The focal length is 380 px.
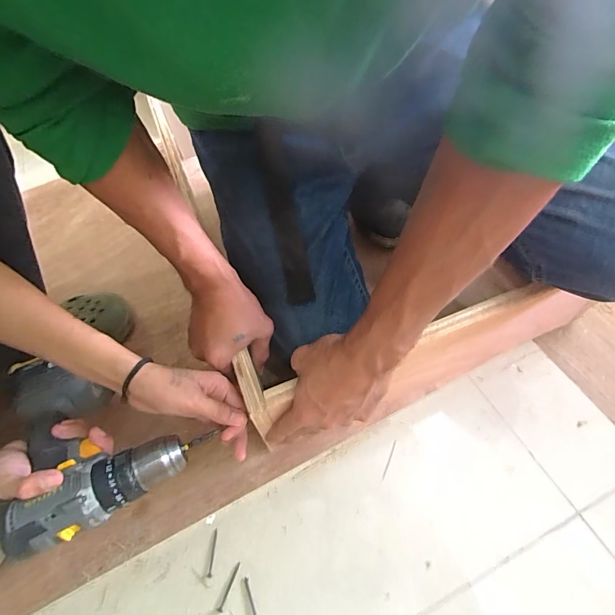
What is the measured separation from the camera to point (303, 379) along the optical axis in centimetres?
37.4

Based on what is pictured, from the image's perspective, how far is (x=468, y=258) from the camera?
0.259m

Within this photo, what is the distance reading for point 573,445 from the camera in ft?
1.604

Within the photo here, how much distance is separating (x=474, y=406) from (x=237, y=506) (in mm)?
344

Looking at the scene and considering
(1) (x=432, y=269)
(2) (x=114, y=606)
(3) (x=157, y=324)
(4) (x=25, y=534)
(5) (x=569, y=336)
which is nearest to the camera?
(1) (x=432, y=269)

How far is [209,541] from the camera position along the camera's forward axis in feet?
1.512

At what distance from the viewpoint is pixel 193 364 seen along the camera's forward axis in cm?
58.7

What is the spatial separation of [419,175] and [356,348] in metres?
0.417

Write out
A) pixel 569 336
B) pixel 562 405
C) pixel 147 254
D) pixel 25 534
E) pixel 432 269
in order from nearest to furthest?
pixel 432 269 < pixel 25 534 < pixel 562 405 < pixel 569 336 < pixel 147 254

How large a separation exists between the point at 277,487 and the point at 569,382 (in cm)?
42.7

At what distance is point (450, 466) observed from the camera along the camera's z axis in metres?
0.494

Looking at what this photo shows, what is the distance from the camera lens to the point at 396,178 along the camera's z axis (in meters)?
0.655

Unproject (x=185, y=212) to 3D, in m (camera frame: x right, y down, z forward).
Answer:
(-0.119, -0.092, 0.369)

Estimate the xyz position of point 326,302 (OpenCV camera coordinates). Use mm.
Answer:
(23, -6, 457)

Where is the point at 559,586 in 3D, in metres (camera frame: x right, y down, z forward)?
(0.274, 0.303, 0.412)

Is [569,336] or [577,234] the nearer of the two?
[577,234]

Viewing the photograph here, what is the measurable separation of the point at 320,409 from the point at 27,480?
27.1cm

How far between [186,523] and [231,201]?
40.3cm

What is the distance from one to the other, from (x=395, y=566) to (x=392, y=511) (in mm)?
56

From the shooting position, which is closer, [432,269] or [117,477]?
[432,269]

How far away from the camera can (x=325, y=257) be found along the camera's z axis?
460mm

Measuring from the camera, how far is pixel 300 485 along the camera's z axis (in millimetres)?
489
